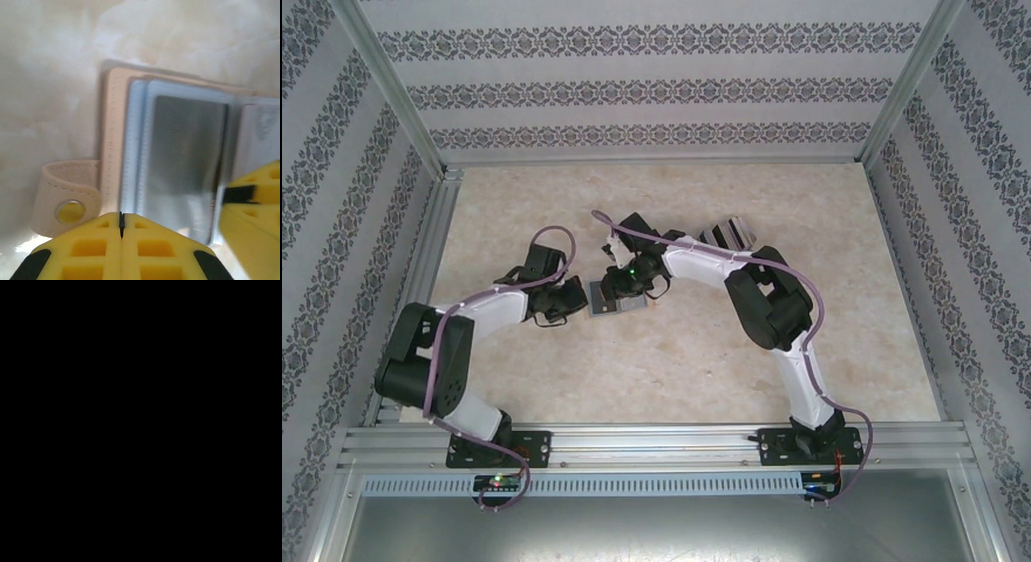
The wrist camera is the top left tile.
<question>The spot at pixel 112,178 is how far from the marbled table near 8,87, in millimeters? Reply in plain English.</question>
<answer>They're about 57mm apart.</answer>
<question>So how far away from us is the marbled table near 8,87 in this picture, in millimeters? Reply in plain English.</question>
<answer>I'd estimate 80mm.</answer>
<question>At what distance from the camera does the spot at pixel 48,27 appear, in millimeters? Reply in plain English.</question>
<answer>85mm from the camera.</answer>
<question>Compute the depth of the spot at pixel 115,239 in camera coordinates. I need it in millimeters. Reply in plain English.</question>
<answer>Around 69mm.</answer>
<question>the spot at pixel 273,81 further from lens than the beige stitched-leather card holder near 111,129
Return a boolean.</question>
<answer>true</answer>
<question>Depth check: which is nearer the camera, the spot at pixel 188,112 or the spot at pixel 233,70? Reply in plain English.</question>
<answer>The spot at pixel 188,112 is nearer.</answer>
